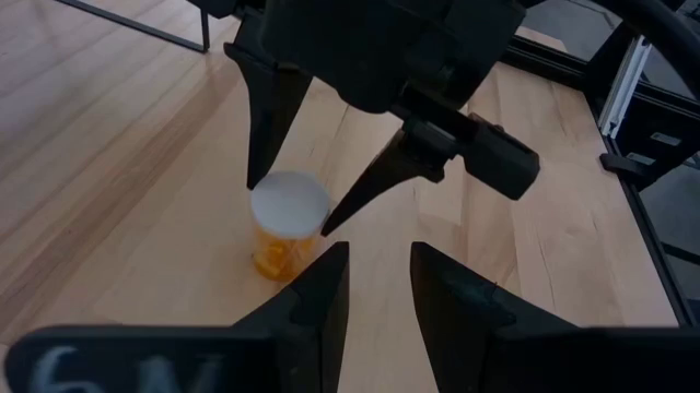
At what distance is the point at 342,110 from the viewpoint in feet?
1.223

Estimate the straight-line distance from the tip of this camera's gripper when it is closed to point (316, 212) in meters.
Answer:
0.098

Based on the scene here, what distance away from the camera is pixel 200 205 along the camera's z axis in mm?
260

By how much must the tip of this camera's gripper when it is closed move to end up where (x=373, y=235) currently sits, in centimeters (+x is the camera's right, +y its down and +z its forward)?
(0.7, 0.9, 17.2)

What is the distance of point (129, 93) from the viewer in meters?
0.314

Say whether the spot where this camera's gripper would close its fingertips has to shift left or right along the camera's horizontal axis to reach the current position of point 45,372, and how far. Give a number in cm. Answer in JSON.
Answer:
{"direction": "left", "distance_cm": 4.0}

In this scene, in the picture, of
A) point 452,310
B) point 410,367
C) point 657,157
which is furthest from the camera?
point 657,157

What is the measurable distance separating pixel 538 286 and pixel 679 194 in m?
2.434

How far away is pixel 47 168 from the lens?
0.815 feet

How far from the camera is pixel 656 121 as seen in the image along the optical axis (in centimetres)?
54.8

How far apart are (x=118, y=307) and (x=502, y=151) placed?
0.731 feet

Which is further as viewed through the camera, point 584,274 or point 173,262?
point 584,274

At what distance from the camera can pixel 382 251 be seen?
274 mm

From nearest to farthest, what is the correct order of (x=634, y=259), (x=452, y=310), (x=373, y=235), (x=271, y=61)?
(x=452, y=310) < (x=271, y=61) < (x=373, y=235) < (x=634, y=259)

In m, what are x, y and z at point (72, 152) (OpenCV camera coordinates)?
(-0.209, -0.036, 0.262)

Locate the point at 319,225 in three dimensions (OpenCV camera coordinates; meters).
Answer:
(-0.018, 0.014, 0.199)

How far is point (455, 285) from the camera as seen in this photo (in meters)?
0.075

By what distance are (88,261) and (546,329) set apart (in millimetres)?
251

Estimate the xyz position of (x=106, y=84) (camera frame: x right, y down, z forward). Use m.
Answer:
(-0.220, -0.103, 0.314)

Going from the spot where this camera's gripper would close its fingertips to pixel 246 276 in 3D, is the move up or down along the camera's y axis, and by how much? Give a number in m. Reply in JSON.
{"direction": "down", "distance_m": 0.032}

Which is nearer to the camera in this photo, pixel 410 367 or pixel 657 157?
pixel 410 367

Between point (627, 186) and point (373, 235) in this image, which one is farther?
point (627, 186)

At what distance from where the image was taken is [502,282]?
28.3cm

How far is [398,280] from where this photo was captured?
0.857ft

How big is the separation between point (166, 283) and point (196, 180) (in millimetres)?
86

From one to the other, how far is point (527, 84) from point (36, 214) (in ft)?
1.892

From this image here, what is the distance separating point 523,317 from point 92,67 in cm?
40.3
